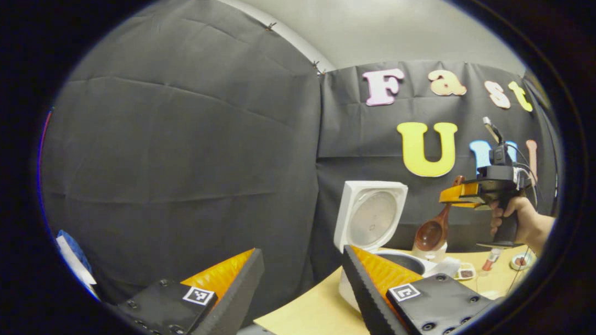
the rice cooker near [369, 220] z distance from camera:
47.5 cm
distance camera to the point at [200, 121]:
54.0 cm
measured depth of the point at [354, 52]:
230.2 cm
